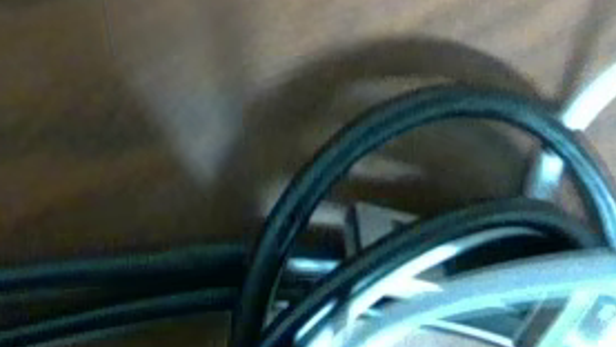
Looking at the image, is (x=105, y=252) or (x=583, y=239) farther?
(x=583, y=239)

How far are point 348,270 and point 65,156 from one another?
1.57 inches

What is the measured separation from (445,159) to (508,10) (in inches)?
0.88

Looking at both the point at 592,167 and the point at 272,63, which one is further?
the point at 592,167

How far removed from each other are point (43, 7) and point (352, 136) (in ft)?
0.135

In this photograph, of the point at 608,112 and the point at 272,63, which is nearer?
the point at 272,63

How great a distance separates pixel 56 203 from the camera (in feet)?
0.278

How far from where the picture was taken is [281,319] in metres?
0.097

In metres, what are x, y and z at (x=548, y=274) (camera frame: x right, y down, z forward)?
(0.036, 0.015, 0.113)

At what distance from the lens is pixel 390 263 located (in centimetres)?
10.0

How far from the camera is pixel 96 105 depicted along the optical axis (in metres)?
0.084

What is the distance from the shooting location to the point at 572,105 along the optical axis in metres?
0.111

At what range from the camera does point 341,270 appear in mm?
98

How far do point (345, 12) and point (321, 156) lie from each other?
1.9 cm

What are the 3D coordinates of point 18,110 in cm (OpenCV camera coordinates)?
(-3.3, -0.7, 8.1)

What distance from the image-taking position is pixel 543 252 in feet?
0.376

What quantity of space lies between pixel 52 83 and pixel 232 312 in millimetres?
38

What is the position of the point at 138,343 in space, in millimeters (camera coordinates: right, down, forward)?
(-22, 22, 93)

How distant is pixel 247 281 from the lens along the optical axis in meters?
0.094

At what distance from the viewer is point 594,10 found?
10.9 cm
